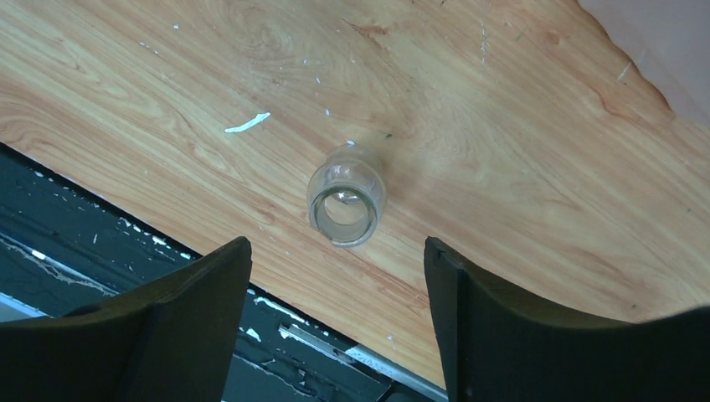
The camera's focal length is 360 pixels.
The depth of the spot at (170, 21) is 22.6 centimetres.
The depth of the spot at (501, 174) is 24.9 centimetres.
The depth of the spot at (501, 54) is 22.4 centimetres.
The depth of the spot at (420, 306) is 28.7 centimetres.
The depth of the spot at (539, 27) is 21.8 centimetres.
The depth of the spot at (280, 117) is 24.3 centimetres.
